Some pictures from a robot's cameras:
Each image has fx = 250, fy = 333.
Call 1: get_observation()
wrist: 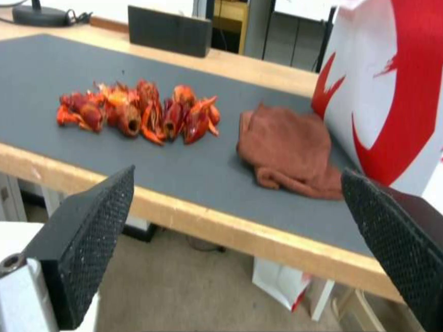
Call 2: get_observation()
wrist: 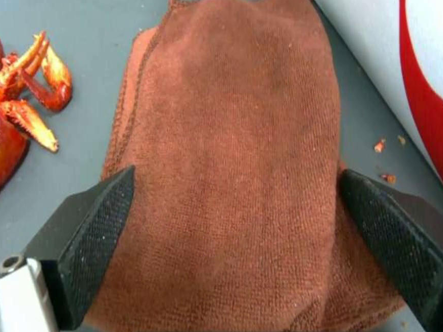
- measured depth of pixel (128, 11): 254 millimetres
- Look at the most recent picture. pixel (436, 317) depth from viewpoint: 74 millimetres
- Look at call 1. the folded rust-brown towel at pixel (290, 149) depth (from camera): 336 millimetres
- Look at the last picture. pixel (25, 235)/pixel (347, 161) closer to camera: pixel (25, 235)
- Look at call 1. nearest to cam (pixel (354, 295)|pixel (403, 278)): pixel (403, 278)
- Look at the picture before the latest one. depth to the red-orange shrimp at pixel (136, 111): 321 millimetres
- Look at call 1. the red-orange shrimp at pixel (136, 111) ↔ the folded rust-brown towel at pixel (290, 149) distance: 208 millimetres
